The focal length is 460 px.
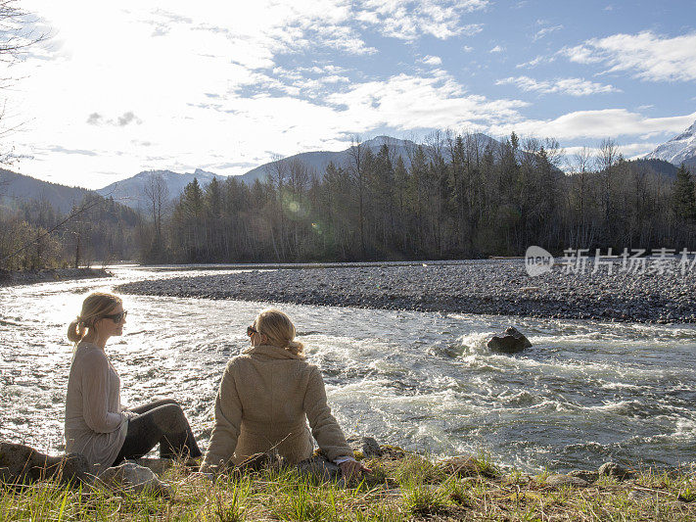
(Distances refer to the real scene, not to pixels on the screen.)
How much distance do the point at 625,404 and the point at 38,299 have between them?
24848 millimetres

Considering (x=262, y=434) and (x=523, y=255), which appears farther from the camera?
(x=523, y=255)

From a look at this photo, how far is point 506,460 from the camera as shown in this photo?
4851 mm

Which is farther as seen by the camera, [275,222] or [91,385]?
[275,222]

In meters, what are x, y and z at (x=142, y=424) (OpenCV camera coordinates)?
(-1.73, 1.38, 3.90)

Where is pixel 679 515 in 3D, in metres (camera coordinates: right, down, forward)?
(1.75, 1.34, 2.43)

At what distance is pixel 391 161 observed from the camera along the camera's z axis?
216 ft

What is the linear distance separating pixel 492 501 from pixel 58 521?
2.33 meters

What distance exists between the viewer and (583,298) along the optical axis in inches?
593

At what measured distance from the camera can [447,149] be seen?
205 ft

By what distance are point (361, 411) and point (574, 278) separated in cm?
1725

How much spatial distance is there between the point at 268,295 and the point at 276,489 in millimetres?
18598

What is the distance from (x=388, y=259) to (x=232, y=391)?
51808 mm

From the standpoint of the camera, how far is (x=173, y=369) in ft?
29.2

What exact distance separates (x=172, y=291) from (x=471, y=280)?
15.3 meters

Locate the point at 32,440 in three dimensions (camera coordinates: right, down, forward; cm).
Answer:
(-377, 214, 555)

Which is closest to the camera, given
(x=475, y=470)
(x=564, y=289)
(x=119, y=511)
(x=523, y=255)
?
(x=119, y=511)

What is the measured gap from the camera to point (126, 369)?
894 cm

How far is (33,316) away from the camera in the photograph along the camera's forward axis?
645 inches

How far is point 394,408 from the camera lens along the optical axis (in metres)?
6.58

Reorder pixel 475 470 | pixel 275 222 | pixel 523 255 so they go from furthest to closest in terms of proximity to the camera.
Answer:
pixel 275 222
pixel 523 255
pixel 475 470

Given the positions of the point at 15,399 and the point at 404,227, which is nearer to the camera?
the point at 15,399

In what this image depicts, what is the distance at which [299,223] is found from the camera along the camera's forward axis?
2457 inches
